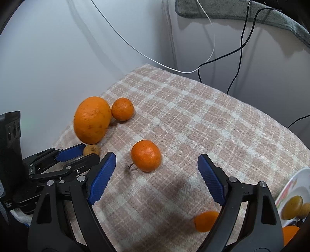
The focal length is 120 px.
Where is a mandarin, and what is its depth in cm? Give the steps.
Location: (146, 154)
Edges: (130, 152), (162, 159)
Apparent span = √((162 − 130)² + (159 − 152)²) = 33 px
Real span ≈ 3.7 cm
Distance from the camera = focal length × real span / apparent span = 120 × 3.7 / 33 = 13.5 cm
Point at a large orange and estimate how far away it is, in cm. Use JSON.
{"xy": [91, 120], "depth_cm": 14.4}
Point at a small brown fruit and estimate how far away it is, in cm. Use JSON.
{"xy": [91, 149], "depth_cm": 15.8}
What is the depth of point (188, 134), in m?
0.159
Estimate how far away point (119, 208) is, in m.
0.115
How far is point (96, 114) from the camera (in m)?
0.149
